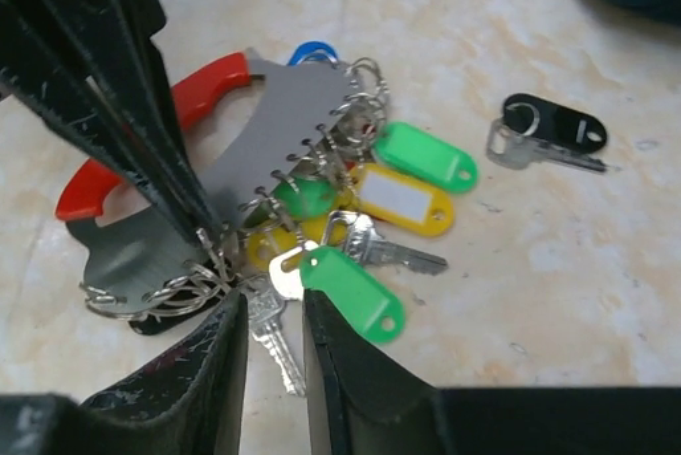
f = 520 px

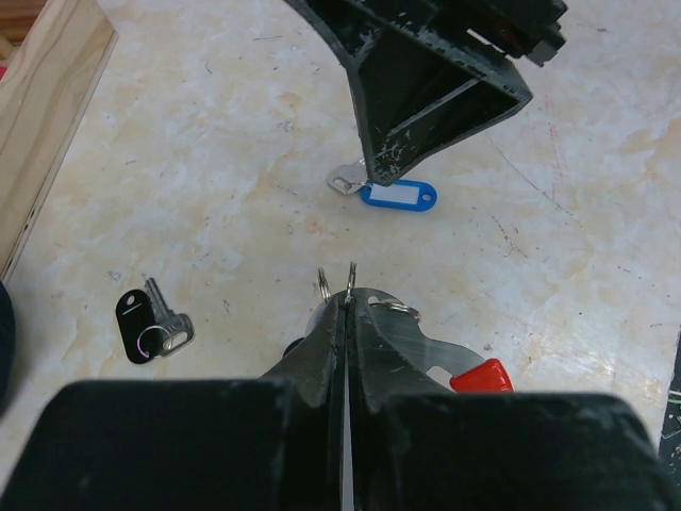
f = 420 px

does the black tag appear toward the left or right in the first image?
right
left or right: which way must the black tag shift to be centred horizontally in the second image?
right
